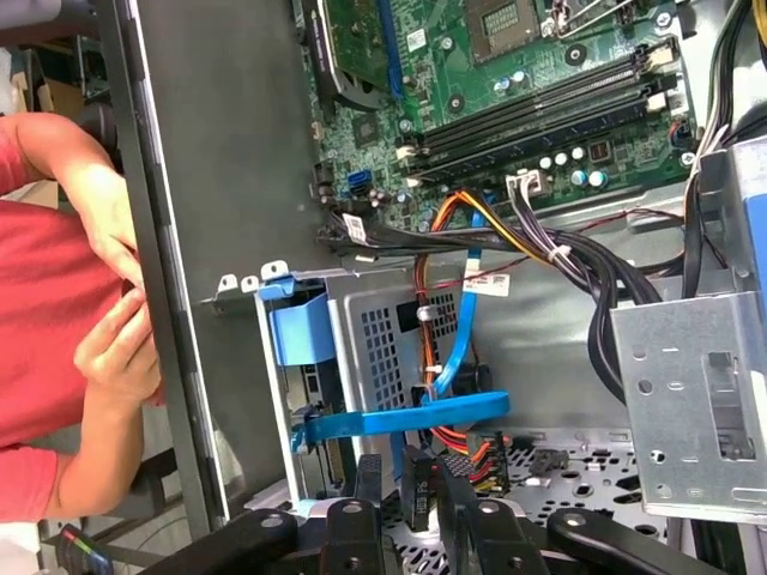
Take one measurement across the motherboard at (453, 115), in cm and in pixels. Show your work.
Physical span ≈ 25.6 cm
Edge pixels: (313, 115), (693, 115)
Span in the image = 693 - 313 = 380 px
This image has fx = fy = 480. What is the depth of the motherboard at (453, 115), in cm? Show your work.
Distance = focal length × physical span / span in the image = 480 × 25.6 / 380 = 32.3 cm
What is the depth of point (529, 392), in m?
0.32
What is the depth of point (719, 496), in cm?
12.7
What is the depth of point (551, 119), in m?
0.27
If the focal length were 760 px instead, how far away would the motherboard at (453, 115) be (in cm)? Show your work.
Distance = focal length × physical span / span in the image = 760 × 25.6 / 380 = 51.2 cm
